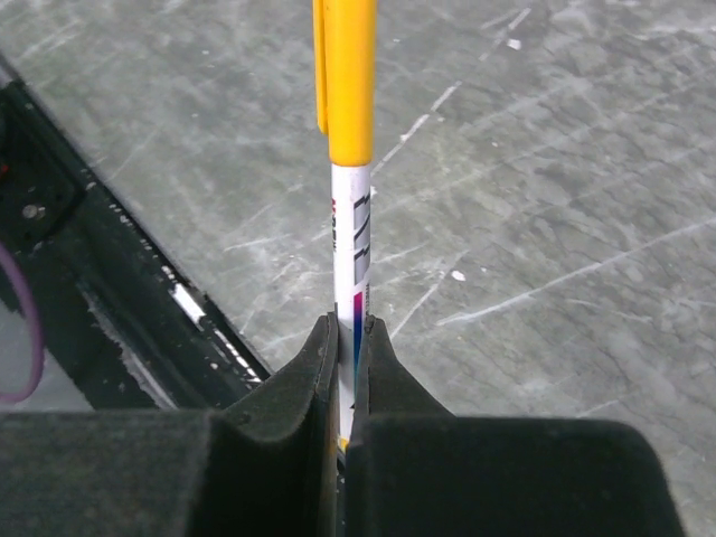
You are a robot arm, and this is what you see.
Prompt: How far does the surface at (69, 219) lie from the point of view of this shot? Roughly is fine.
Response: 37 centimeters

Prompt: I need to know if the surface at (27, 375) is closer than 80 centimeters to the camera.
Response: Yes

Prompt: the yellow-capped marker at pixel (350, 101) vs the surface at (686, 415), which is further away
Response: The surface at (686, 415)

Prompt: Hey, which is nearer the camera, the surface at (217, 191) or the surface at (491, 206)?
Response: The surface at (491, 206)

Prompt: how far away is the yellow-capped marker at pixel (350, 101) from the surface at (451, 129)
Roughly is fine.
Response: 20 centimeters

